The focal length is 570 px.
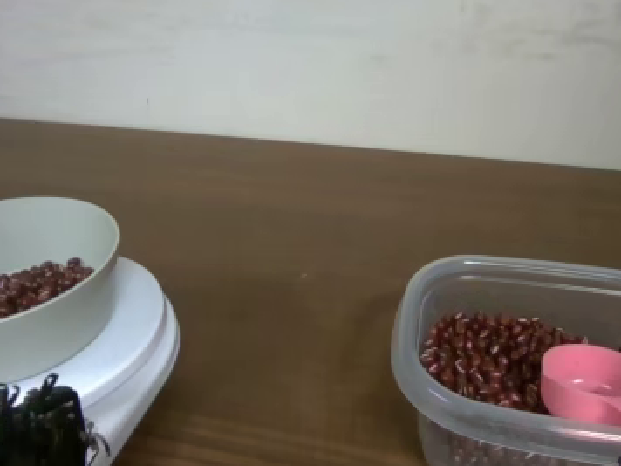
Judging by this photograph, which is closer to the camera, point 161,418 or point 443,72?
point 161,418

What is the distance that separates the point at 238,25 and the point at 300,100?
0.100 m

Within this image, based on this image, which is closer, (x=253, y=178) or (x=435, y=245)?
(x=435, y=245)

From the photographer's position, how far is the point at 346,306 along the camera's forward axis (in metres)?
0.393

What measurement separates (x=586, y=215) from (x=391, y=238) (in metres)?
0.186

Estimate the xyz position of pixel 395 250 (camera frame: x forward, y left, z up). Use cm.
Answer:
(44.9, -6.8, -1.4)

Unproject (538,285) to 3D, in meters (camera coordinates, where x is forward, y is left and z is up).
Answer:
(0.300, -0.125, -0.029)

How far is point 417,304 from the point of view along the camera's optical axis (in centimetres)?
27.7

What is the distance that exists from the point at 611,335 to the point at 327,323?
17.3cm

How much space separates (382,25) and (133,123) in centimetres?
31.5

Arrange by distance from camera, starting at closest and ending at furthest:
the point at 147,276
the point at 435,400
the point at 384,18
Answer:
the point at 435,400 → the point at 147,276 → the point at 384,18

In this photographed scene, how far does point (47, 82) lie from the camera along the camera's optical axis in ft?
2.238

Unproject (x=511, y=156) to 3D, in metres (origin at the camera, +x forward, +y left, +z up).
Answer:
(0.589, -0.217, 0.083)

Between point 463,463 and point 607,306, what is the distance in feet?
0.395

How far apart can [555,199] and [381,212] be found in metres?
0.169

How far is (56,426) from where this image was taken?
0.094 meters

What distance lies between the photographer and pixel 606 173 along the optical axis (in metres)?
0.560

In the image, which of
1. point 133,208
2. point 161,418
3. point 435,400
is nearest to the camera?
point 435,400

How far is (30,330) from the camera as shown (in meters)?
0.267

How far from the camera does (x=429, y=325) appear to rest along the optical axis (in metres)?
0.298

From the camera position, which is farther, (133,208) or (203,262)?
(133,208)

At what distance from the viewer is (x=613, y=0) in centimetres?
49.1

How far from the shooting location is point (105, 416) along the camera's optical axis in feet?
0.948
